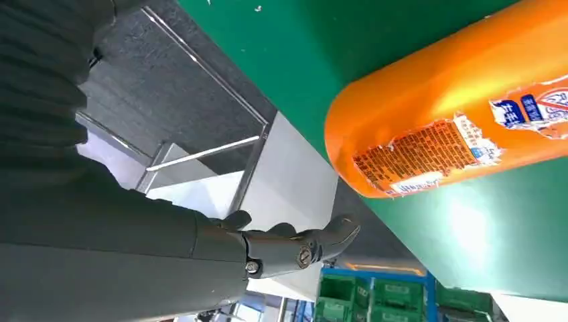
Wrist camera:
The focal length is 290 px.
Operator: Is the spot at 549,89 less than 7.4 inches from the camera? (Y/N)
Robot: Y.
Operator: Could you figure out which of the spot at 388,180 and the spot at 491,155 is farther away?
Robot: That's the spot at 388,180.
Operator: Distance of the bottle seen at 462,113 from the lens? [inches]
Robot: I'd estimate 5.5 inches.
